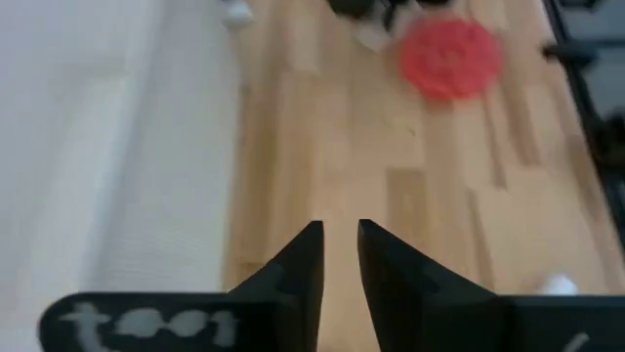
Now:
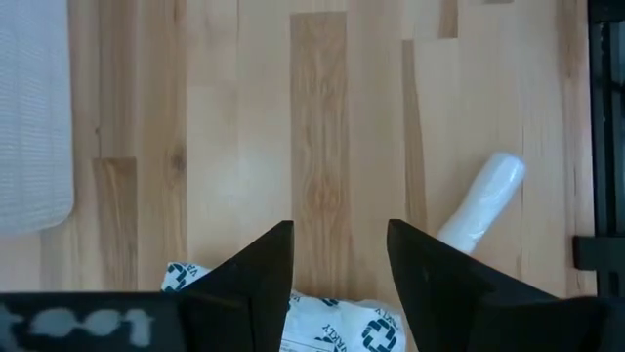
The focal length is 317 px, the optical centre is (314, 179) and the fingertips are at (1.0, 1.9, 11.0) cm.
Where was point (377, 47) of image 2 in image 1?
[450, 195]
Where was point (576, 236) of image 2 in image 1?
out of view
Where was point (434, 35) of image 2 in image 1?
[490, 188]
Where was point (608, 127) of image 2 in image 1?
out of view
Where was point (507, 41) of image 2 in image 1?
[544, 193]
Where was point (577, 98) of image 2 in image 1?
[605, 235]
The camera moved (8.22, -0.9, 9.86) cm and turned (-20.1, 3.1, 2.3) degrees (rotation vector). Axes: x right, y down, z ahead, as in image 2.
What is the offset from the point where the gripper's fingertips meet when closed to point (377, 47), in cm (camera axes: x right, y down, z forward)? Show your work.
Match in image 1: (450, 195)
Lens distortion: small
With the camera's turn undone = (450, 195) rotated by (20.1, -3.1, -2.3) degrees = (434, 76)
Parallax in x = 434 - 377 = 57 px
Pixels from centre = 434 - 314 = 120 px
Depth = (focal length * move right - pixels from centre * move ahead) / parallax = (317 * 8.22 - 120 * 9.86) / 57 = (2605.74 - 1183.2) / 57 = 1422.54 / 57 = 25.0 cm
Right of the camera = (x - centre x) * depth / focal length = (377 - 314) * 25.0 / 317 = 5.0 cm
Down from the camera = (y - centre y) * depth / focal length = (47 - 179) * 25.0 / 317 = -10.4 cm
From the fingertips = (right, down, depth) - fingertips = (5.0, -10.4, 25.0) - (1.0, 1.9, 11.0) = (4.0, -12.3, 14.0) cm
Would the fingertips close on that exact spot? no
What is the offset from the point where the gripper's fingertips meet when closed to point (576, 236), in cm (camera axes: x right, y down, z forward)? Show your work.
Match in image 1: out of view, so can't triangulate
Estimated depth: about 24.0 cm
Right of the camera: about 20.1 cm
Down from the camera: about 4.4 cm
From the fingertips = (right, down, depth) - fingertips = (20.1, 4.4, 24.0) - (1.0, 1.9, 11.0) = (19.1, 2.5, 13.0) cm
Would the fingertips close on that exact spot? no
